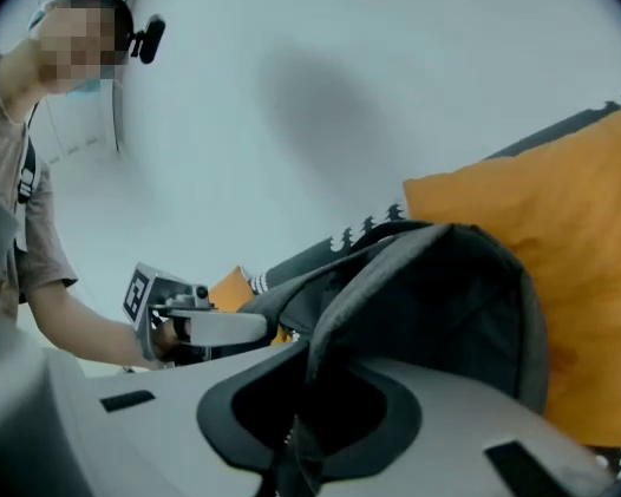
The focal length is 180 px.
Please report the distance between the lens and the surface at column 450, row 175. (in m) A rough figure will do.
0.21 m
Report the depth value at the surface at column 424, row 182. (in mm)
245 mm
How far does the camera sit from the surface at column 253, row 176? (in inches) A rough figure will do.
23 in
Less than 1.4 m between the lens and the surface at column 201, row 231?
yep
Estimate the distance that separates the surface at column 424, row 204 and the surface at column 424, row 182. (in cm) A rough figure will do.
4 cm
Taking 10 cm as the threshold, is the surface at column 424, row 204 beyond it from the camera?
yep
